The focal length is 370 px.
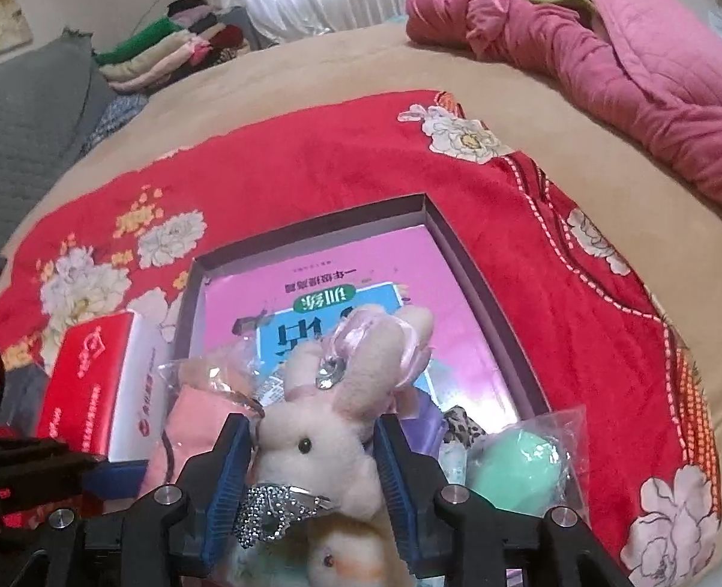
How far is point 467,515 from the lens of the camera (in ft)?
0.219

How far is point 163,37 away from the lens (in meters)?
1.313

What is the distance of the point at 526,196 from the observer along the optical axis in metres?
0.327

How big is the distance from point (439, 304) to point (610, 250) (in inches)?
6.40

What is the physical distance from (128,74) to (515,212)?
1920mm

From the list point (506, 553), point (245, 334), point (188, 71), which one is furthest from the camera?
point (188, 71)

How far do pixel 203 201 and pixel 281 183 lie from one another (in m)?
0.112

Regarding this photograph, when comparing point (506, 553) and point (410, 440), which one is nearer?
point (506, 553)

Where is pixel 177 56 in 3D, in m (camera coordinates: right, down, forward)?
(-0.835, -1.184, 1.373)

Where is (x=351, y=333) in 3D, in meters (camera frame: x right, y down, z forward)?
(-0.003, 0.014, 0.131)

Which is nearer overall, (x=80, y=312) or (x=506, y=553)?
(x=506, y=553)

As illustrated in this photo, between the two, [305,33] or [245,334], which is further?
[305,33]

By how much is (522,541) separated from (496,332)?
0.182 metres

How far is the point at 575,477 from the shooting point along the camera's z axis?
0.130m

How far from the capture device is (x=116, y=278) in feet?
1.275

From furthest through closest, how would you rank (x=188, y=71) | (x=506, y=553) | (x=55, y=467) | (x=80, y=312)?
(x=188, y=71) > (x=80, y=312) > (x=55, y=467) > (x=506, y=553)

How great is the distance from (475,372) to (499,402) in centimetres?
2.6

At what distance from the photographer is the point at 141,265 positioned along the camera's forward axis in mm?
396

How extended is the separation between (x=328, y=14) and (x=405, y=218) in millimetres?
2501

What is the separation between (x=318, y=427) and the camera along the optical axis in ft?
0.359

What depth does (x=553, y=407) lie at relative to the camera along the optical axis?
0.196 metres

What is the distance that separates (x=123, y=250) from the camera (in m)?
0.433

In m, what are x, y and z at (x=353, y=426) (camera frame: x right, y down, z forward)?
(-0.002, 0.042, 0.114)
